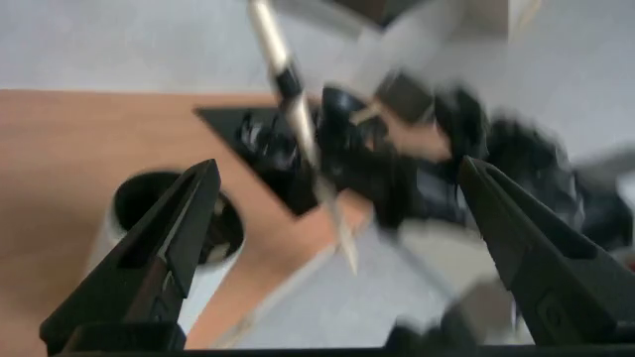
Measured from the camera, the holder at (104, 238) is 0.29 m away.
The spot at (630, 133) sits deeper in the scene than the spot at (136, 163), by 0.93 m.
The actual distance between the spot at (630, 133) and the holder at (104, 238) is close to 2.17 m.
